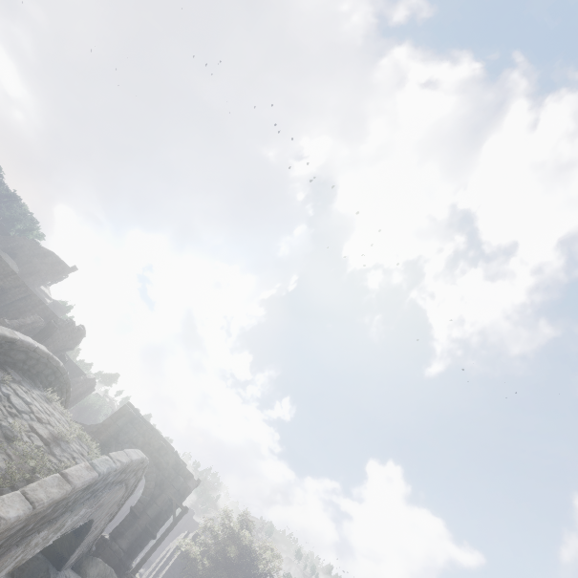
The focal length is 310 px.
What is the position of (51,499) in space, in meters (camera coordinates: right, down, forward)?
(-3.14, 2.78, 4.03)

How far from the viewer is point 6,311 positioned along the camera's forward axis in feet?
106

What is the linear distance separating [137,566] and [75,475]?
16.5m

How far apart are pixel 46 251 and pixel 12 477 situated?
79571mm

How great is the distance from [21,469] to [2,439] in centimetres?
65

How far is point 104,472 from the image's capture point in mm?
5351

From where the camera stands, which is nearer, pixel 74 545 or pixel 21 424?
pixel 21 424

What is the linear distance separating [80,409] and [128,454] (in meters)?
64.5

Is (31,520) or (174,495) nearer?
(31,520)

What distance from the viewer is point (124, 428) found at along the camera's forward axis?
69.3 feet

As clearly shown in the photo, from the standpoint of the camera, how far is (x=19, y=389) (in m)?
6.72

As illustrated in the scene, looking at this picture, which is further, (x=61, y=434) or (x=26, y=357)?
(x=26, y=357)

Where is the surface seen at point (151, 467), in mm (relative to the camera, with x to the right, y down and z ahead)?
(-9052, 11776, 20081)

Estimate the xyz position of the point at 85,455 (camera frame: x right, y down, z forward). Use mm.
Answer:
(-4606, 3770, 6917)

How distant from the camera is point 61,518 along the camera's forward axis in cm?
511

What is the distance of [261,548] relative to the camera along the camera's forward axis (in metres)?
26.1

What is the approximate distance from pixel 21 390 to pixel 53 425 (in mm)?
1072

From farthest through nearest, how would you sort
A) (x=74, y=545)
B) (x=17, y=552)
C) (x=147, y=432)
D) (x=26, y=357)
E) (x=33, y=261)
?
(x=33, y=261) > (x=147, y=432) > (x=74, y=545) > (x=26, y=357) > (x=17, y=552)

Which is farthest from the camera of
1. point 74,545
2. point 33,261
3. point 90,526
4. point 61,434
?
point 33,261

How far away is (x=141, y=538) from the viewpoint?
17.9 meters

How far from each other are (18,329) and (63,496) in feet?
82.8

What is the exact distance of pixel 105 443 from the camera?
20214 millimetres

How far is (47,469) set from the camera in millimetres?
5200
